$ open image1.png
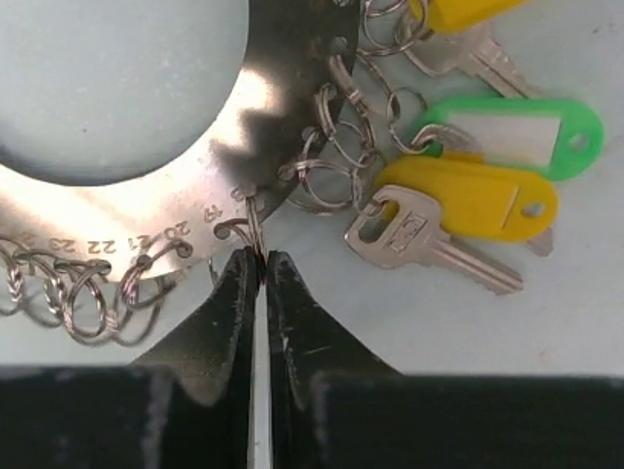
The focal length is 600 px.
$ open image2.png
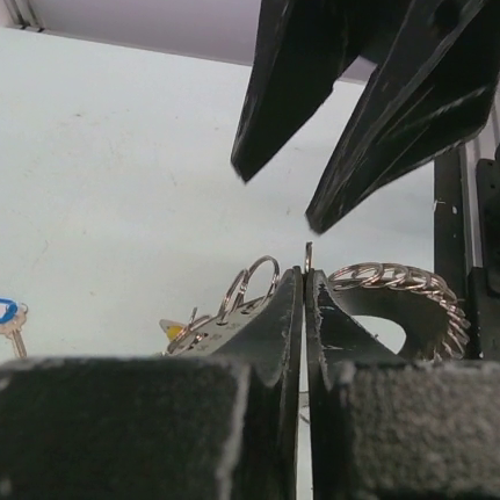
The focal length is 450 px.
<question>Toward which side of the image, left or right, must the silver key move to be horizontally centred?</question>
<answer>Right.</answer>
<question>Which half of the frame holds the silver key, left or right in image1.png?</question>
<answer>Right.</answer>
